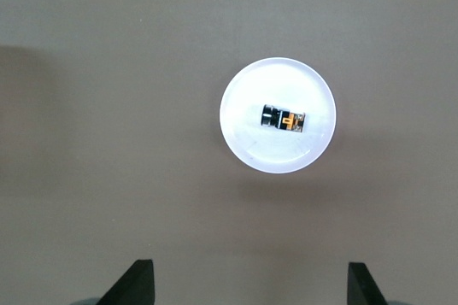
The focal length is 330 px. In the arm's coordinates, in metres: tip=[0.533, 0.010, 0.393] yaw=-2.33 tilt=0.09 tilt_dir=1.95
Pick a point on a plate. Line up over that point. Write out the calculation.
Plate: pixel (278, 153)
Going straight down, the gripper lands at: (275, 140)
Gap right in the picture ≈ 0.006 m
Gap up in the picture ≈ -0.022 m
Picture right, in the arm's axes = (cos(yaw), sin(yaw)) = (cos(-2.33), sin(-2.33)) = (-0.688, -0.725)
Picture up, in the arm's axes = (-sin(yaw), cos(yaw)) = (0.725, -0.688)
Move = gap right × picture right + gap up × picture up = 0.006 × (-0.688, -0.725) + (-0.022) × (0.725, -0.688) = (-0.020, 0.011) m
Target = tip + move = (0.533, 0.010) + (-0.020, 0.011) = (0.513, 0.021) m
Distance to move = √((-0.020)² + 0.011²) = 0.023 m
Lined up before moving (within 0.02 m)? 0.023 ≥ 0.02, so no
